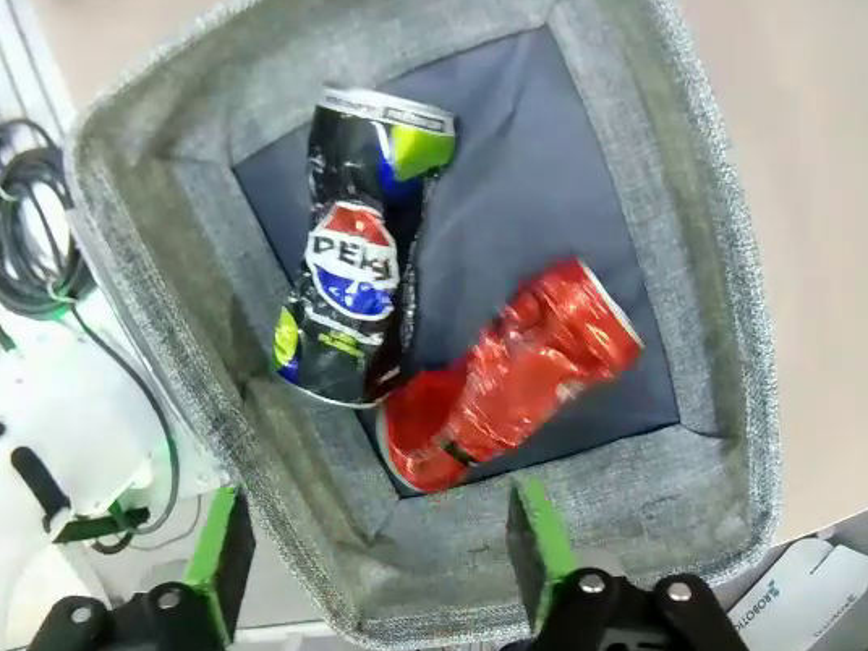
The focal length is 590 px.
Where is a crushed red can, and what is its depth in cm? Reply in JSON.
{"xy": [562, 337], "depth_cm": 22.6}
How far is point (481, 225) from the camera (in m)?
0.253
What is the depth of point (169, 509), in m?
0.549
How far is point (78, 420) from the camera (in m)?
0.451
